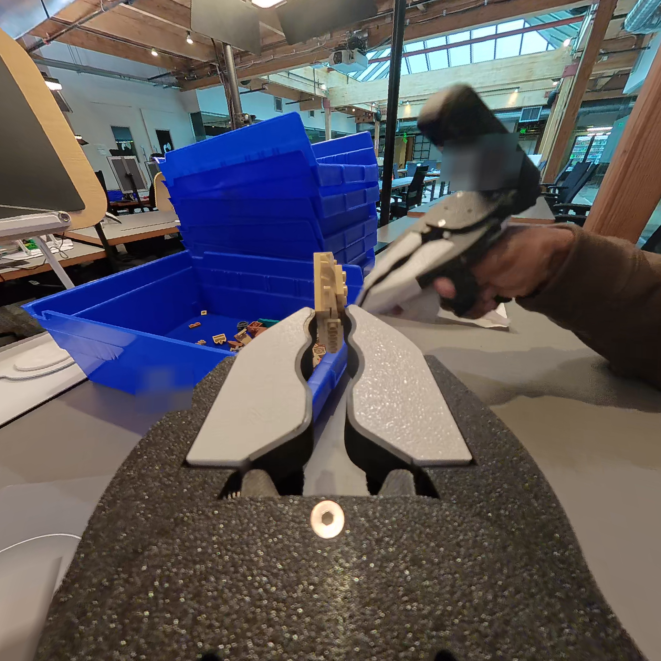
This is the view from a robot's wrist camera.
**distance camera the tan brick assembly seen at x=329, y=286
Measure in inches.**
roughly 4.8 in

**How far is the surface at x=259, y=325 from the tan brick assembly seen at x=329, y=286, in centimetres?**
roughly 29.7 cm

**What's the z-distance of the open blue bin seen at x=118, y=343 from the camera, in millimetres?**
roughly 239 mm

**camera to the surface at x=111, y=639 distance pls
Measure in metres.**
roughly 0.038 m

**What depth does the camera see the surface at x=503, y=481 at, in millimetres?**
roughly 59 mm

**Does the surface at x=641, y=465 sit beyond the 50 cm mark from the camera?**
no

